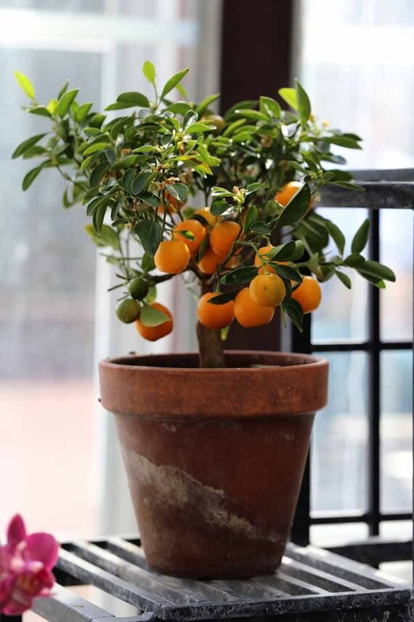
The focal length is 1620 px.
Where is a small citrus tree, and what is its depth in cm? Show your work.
Position in the image: (231, 192)
Endpoints: (27, 110), (394, 279)
Apparent size = sqrt((394 - 27)**2 + (279 - 110)**2) = 404 px
Physical size ~ 35.3 cm
Distance = focal length * physical size / apparent size = 1620 * 35.3 / 404 = 141.5 cm
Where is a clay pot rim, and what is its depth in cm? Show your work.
Position in the image: (232, 369)
Endpoints: (99, 363), (325, 361)
Apparent size = sqrt((325 - 99)**2 + (363 - 361)**2) = 226 px
Physical size ~ 20.6 cm
Distance = focal length * physical size / apparent size = 1620 * 20.6 / 226 = 147.7 cm
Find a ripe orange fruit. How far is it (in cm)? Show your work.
Position in the image: (250, 311)
Endpoints: (235, 298), (268, 323)
Apparent size = sqrt((268 - 235)**2 + (323 - 298)**2) = 41 px
Physical size ~ 3.4 cm
Distance = focal length * physical size / apparent size = 1620 * 3.4 / 41 = 134.3 cm
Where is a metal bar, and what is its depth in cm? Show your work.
Position in the image: (375, 389)
Endpoints: (372, 210), (375, 533)
Apparent size = sqrt((375 - 372)**2 + (533 - 210)**2) = 323 px
Physical size ~ 35.0 cm
Distance = focal length * physical size / apparent size = 1620 * 35.0 / 323 = 175.5 cm
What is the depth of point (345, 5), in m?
2.047
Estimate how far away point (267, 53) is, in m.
2.088
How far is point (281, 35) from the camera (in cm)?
209.3
